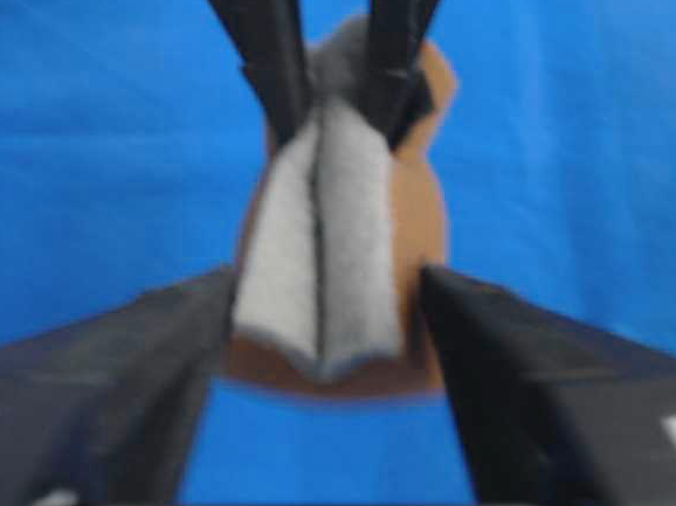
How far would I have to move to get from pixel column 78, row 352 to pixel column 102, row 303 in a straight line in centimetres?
19.5 cm
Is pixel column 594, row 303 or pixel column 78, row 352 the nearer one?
pixel column 78, row 352
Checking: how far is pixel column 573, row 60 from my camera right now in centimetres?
31.6 cm
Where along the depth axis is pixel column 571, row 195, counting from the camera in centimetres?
29.6 cm
